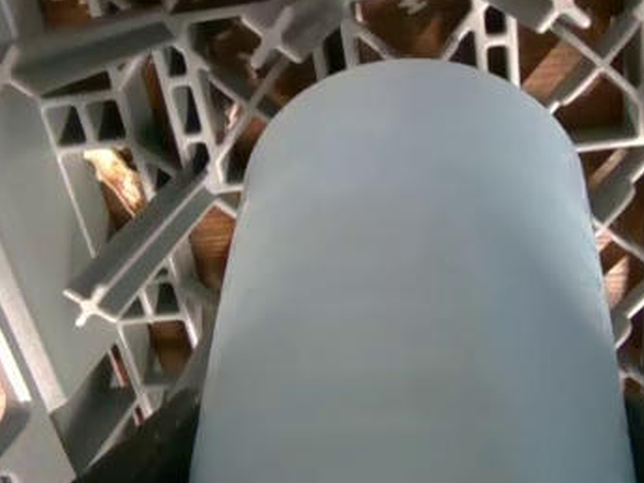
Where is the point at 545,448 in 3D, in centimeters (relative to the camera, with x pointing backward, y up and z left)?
(-6.6, -2.3, -2.5)

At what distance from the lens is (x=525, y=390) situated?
0.224 feet

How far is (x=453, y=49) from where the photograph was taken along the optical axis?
0.581 ft

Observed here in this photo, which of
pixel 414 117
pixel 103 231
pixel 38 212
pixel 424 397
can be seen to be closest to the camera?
pixel 424 397

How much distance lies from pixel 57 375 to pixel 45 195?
0.06 metres

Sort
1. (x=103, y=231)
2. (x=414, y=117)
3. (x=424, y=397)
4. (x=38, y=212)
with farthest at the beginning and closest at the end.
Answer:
(x=103, y=231) → (x=38, y=212) → (x=414, y=117) → (x=424, y=397)

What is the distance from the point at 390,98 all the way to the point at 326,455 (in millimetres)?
51

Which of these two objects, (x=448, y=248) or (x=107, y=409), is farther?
(x=107, y=409)

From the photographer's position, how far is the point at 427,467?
0.208ft

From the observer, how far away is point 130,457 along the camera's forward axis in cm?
8.5

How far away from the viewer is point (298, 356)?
0.07 meters

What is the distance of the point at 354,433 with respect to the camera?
2.62 inches

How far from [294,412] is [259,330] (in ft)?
0.04

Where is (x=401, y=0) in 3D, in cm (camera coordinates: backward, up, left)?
(-18.5, 7.6, -2.5)

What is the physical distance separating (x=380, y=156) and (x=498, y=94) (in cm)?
2.3

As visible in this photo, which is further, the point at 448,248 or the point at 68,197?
the point at 68,197

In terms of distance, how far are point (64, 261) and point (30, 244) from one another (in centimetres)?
1.5

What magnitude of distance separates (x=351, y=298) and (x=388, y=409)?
0.046ft

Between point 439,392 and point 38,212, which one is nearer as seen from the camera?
point 439,392

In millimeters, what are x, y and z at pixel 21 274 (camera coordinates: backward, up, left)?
(-195, -9, 89)

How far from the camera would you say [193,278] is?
236 mm

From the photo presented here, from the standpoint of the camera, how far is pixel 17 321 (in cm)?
19.2

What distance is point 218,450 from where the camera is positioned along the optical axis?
76mm
